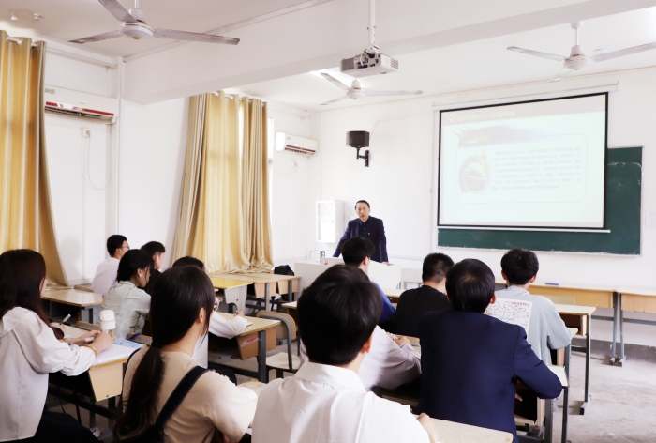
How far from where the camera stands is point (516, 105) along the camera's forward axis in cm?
618

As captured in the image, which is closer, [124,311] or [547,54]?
[124,311]

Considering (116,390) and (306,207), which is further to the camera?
(306,207)

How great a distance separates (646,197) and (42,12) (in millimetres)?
6549

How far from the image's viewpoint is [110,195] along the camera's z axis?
18.2 ft

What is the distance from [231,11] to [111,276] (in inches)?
105

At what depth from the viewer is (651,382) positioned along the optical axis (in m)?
4.48

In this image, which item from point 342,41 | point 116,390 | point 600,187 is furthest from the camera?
point 600,187

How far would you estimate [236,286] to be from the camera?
17.3ft

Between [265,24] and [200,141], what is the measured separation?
2295 millimetres

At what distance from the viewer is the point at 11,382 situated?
189 cm

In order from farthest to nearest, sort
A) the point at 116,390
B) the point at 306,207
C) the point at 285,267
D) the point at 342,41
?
the point at 306,207 → the point at 285,267 → the point at 342,41 → the point at 116,390

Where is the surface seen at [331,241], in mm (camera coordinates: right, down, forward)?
(53, 327, 7688)

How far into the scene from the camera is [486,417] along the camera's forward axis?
1.73 metres

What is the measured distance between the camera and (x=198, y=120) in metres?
6.13

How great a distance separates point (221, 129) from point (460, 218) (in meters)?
3.54

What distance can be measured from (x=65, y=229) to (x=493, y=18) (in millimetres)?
4645

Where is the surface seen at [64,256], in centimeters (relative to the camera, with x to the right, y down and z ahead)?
(-284, 38, 511)

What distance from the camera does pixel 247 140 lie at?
267 inches

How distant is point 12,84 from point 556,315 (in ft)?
16.8

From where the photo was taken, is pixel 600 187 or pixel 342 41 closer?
pixel 342 41

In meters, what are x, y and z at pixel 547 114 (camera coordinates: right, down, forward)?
(2.77, -1.34, 5.98)

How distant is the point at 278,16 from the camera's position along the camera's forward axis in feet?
13.7
